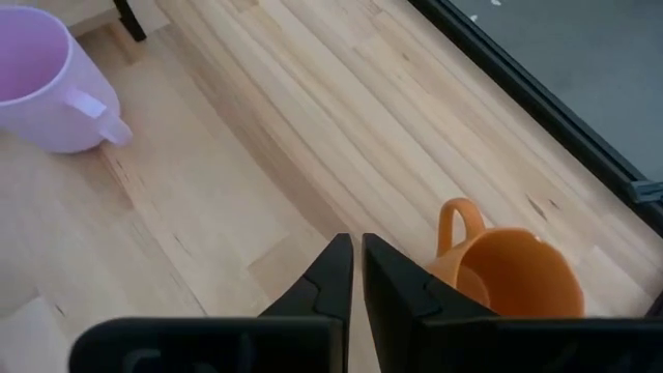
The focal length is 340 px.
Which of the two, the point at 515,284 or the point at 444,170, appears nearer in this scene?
the point at 515,284

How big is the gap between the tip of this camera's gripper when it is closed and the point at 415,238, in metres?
0.218

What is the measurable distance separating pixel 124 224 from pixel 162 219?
31 mm

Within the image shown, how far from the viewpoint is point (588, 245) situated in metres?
0.330

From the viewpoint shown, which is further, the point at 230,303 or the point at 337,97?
the point at 337,97

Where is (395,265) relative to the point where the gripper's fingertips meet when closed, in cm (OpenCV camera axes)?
(0.5, 0.0, -2.9)

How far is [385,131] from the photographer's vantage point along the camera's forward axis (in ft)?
1.147

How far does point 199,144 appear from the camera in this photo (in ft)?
1.058

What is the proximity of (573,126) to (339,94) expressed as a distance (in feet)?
0.837

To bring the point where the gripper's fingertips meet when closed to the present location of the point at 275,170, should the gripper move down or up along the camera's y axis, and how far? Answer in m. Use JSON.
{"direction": "up", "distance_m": 0.036}

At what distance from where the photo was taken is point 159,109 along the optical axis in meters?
0.330

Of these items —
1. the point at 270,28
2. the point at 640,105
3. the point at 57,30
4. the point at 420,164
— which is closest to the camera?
the point at 57,30

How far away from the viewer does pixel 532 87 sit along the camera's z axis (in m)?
0.372

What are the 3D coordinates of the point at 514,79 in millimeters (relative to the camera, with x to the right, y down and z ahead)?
(206, -122, 370)

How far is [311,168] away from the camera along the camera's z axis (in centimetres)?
32.7

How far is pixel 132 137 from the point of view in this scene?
31.1 cm

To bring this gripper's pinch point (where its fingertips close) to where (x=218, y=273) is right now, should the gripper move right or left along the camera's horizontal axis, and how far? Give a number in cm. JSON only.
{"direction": "left", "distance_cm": 10.4}

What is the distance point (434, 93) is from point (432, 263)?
0.656 feet

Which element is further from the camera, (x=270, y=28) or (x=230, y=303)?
(x=270, y=28)

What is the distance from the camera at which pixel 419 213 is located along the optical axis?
323mm

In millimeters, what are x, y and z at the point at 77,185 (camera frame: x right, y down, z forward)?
(-224, -3, 296)

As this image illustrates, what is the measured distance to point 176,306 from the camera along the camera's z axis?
272 millimetres

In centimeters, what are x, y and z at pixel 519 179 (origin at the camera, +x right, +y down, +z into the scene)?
(19.8, -1.0, 34.7)

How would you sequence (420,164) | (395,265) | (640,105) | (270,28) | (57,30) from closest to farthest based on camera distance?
(395,265) → (57,30) → (420,164) → (270,28) → (640,105)

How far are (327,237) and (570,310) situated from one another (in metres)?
0.184

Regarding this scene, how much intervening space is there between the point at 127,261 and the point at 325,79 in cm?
25.8

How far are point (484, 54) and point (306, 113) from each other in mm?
216
